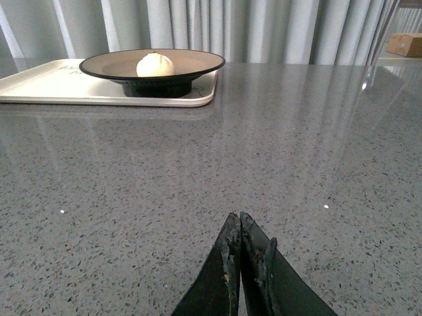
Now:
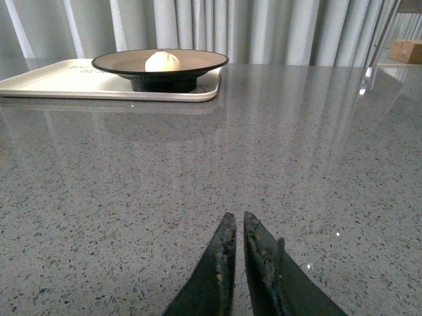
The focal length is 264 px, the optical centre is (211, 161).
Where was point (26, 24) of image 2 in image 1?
[13, 22]
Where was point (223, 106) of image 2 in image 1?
[220, 112]
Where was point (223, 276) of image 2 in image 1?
on the gripper
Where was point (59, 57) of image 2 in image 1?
[49, 56]
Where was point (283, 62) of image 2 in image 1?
[282, 61]
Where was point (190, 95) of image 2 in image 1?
[184, 100]
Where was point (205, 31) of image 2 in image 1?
[201, 29]
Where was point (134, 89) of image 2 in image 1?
[125, 94]
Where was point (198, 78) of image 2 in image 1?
[193, 81]
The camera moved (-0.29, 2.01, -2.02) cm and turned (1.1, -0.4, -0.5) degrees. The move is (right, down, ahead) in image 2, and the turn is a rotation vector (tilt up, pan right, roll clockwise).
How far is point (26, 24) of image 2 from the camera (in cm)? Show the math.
In image 1: (13, 22)
Lens distortion: small
Corrected for the turn = (13, 22) rotated by (-1.1, 0.4, 0.5) degrees = (19, 27)
Shift in x = 19 - 26 = -7 px, too small to triangulate
Depth by eye ≈ 68.7 cm
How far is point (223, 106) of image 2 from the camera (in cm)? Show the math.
In image 1: (220, 112)
Lens distortion: small
Corrected for the turn = (220, 112) rotated by (-1.1, 0.4, 0.5) degrees = (222, 117)
Shift in y = 117 - 106 = 11 px
Pixels from centre = 117 - 161 = -44 px
Depth = (focal length · move down - pixels from centre · move ahead) / shift = (264 · 2.01 - (-44) · (-2.02)) / 11 = (530.64 - 88.88) / 11 = 441.76 / 11 = 40.2 cm
